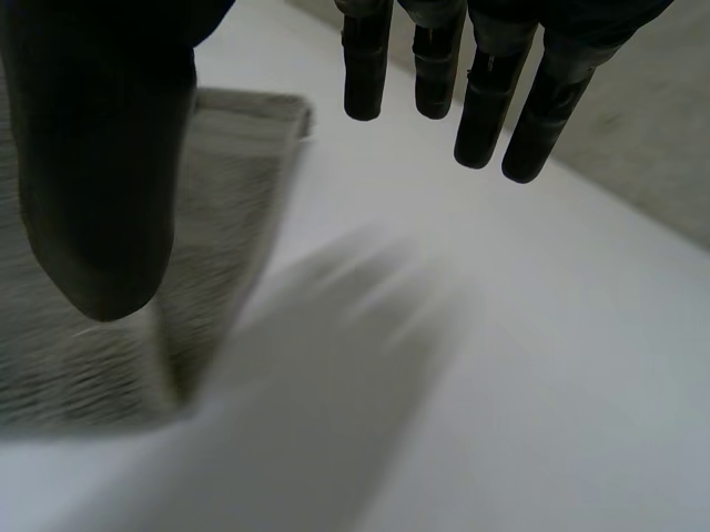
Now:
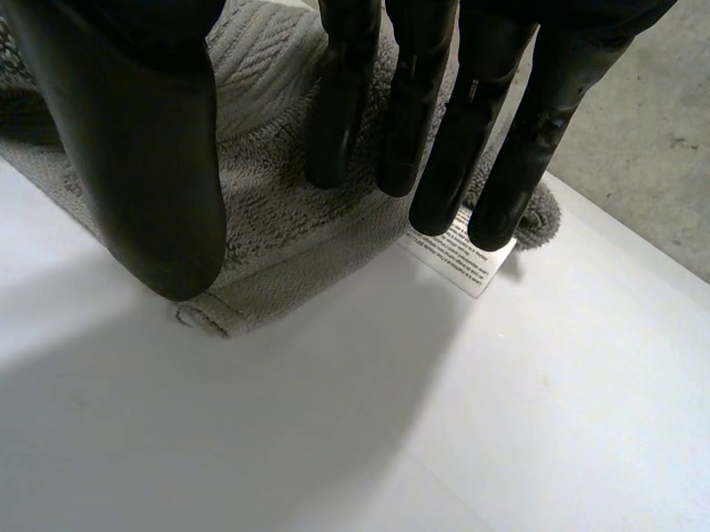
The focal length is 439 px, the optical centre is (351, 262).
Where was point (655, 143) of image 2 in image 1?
out of view
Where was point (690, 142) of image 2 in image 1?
out of view
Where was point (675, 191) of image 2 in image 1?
out of view
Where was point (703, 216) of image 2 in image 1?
out of view
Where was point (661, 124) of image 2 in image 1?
out of view
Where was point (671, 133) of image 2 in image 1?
out of view
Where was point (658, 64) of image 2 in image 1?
out of view
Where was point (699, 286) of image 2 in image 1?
out of view
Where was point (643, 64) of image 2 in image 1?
out of view
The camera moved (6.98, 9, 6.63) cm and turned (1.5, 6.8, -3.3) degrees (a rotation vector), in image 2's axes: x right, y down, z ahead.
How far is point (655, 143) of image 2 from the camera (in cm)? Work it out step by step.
In image 1: out of view, so can't triangulate
Depth ≈ 50.7 cm
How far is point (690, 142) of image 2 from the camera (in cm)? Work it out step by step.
In image 1: out of view, so can't triangulate
Depth ≈ 49.1 cm
